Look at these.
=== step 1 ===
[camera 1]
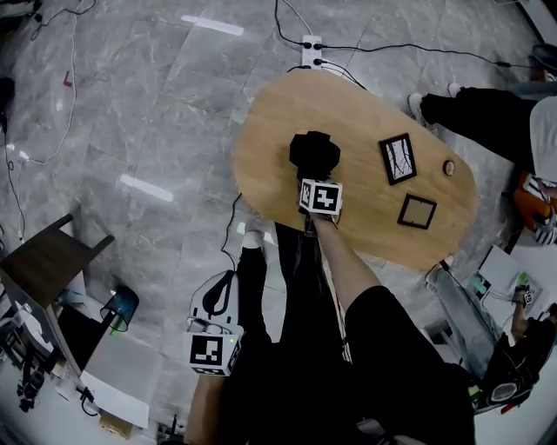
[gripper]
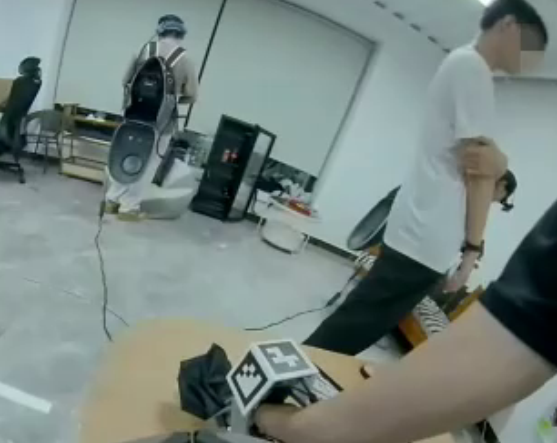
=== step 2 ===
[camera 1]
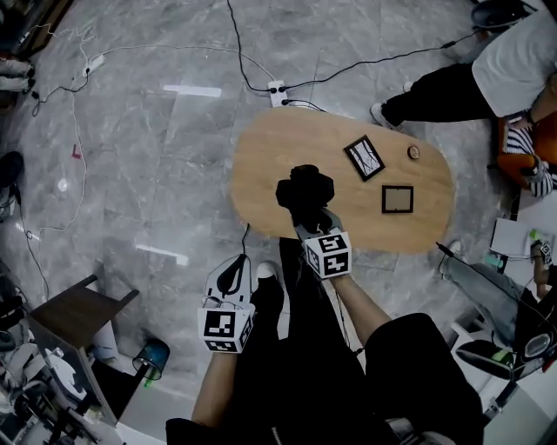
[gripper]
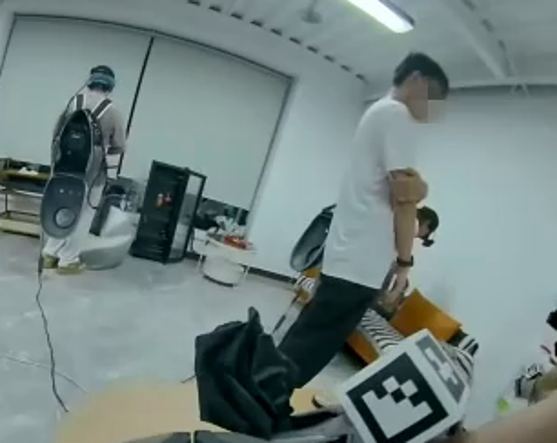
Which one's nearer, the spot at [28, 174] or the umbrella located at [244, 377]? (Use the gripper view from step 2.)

The umbrella located at [244, 377].

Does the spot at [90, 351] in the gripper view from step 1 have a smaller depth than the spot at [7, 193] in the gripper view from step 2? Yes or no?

Yes.

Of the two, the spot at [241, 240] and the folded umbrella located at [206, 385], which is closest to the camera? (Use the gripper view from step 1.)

The folded umbrella located at [206, 385].

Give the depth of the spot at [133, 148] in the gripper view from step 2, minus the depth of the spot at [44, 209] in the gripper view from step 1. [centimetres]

137.4 cm.

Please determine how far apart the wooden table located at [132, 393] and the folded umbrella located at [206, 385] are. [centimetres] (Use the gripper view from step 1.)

13.6 cm.

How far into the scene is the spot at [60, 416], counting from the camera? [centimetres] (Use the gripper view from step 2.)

60.9 cm.

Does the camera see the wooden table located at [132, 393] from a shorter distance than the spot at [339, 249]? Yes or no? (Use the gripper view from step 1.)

Yes.

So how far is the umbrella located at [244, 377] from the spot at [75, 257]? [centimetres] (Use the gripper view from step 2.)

214.8 cm.

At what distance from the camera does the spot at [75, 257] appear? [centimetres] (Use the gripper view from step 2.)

174.7 cm.

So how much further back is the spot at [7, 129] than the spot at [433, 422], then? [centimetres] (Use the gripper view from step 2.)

210.3 cm.

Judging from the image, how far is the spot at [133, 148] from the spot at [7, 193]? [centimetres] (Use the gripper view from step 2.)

150.7 cm.

